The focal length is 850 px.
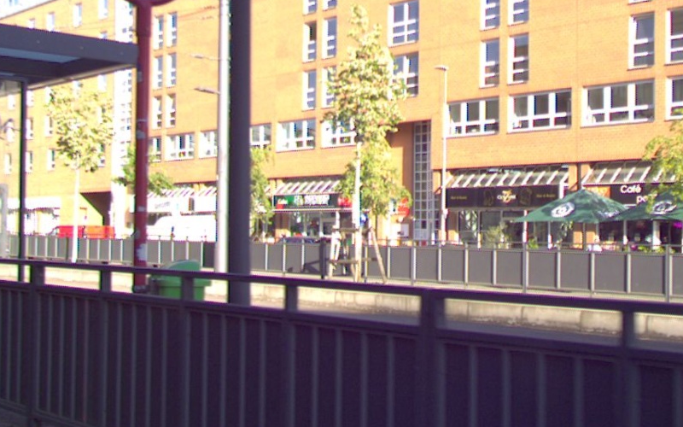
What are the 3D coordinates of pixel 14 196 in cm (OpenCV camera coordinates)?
(-257, -13, 687)

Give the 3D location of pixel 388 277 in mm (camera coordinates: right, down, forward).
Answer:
(1043, 1341, 18555)

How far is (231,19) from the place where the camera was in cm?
387

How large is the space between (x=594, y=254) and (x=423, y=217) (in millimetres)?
31573

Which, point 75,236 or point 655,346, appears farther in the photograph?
point 75,236

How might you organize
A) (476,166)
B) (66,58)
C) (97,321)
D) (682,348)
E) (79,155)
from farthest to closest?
(476,166), (79,155), (97,321), (682,348), (66,58)

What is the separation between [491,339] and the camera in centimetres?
1178

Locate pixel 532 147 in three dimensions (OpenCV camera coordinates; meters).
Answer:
(8.82, -2.98, 38.85)

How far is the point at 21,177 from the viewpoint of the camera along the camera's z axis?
696 centimetres

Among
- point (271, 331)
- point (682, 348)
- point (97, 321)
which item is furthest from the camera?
point (97, 321)

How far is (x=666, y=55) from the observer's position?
1360 inches

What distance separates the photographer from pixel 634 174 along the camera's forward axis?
3569 centimetres

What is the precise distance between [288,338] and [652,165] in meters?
20.8

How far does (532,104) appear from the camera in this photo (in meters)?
39.2

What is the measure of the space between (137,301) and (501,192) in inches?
953

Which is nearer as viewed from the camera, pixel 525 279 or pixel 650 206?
pixel 525 279

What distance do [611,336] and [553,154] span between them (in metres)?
27.2

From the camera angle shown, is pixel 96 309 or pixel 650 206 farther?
pixel 650 206

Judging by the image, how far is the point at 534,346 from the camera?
11316mm

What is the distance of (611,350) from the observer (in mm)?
10761

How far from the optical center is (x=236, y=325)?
13.5 metres

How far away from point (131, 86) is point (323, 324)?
9.46m

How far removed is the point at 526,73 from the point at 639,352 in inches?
1183
